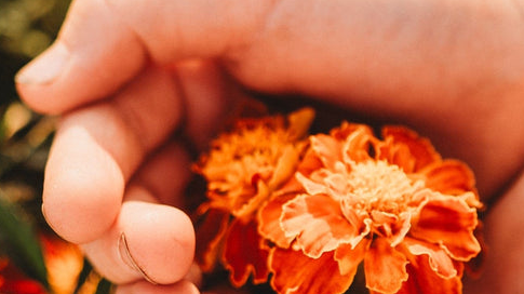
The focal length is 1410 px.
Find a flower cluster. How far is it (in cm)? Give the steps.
Position in the image: (340, 218)
Edge pixels: (195, 166), (472, 257)
Apparent size = √((472 - 195)² + (257 - 166)²) = 292 px
True size ≈ 5.9 cm
Distance = focal length × true size / apparent size = 1410 × 5.9 / 292 = 28.5 cm
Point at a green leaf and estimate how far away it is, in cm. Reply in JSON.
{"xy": [0, 221], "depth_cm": 30.9}
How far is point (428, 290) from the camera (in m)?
0.28
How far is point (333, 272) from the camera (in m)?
0.28
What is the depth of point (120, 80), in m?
0.31
